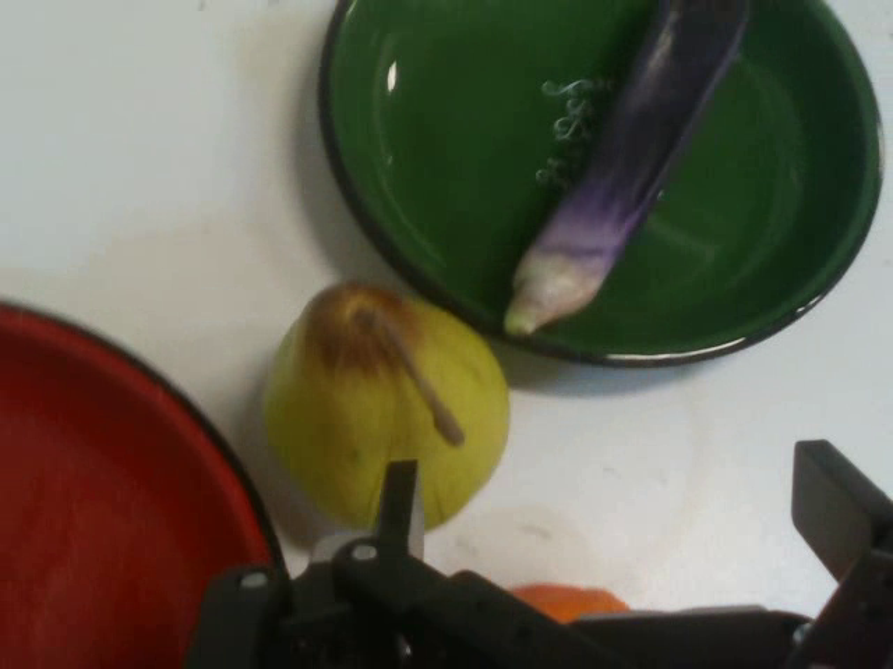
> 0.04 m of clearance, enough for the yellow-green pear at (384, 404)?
No.
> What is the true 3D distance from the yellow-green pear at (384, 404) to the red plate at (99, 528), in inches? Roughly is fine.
Approx. 5 in.
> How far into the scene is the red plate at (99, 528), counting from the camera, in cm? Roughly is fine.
Approx. 28 cm.
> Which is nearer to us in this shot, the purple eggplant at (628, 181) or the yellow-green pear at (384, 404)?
The yellow-green pear.
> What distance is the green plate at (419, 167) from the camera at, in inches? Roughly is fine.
Approx. 13 in.
